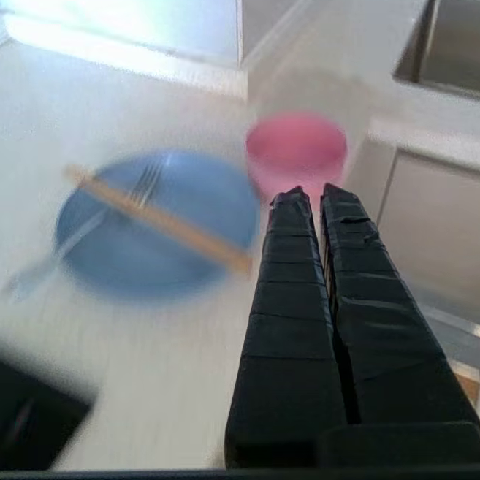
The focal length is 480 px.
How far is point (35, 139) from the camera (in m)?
0.600
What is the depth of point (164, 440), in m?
0.355
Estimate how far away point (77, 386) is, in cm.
38.2
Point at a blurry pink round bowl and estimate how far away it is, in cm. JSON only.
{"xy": [295, 148], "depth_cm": 56.7}
